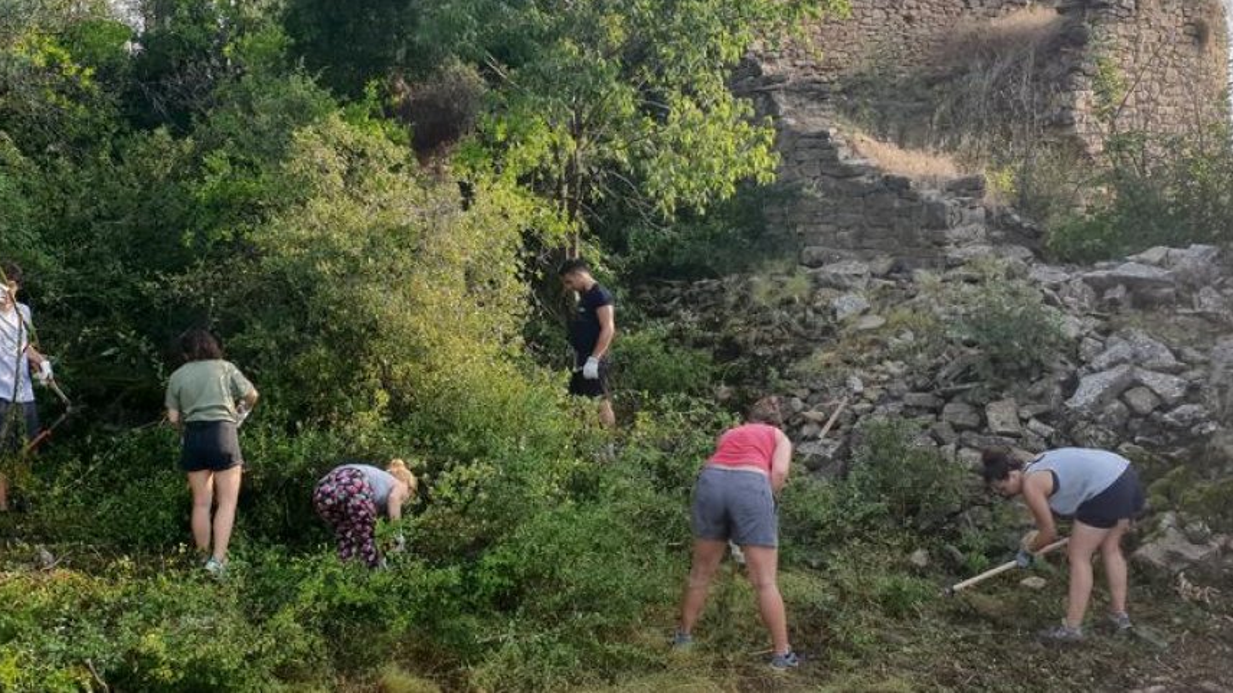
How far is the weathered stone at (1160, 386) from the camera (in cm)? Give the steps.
Endpoints: (1133, 377), (1187, 389)
True size ~ 37.9 cm
Size in pixels = sqrt((1187 - 1133)**2 + (389 - 377)**2) = 55 px
Focal length ~ 1200 px
Depth = focal length * true size / size in pixels = 1200 * 37.9 / 55 = 826.9 cm
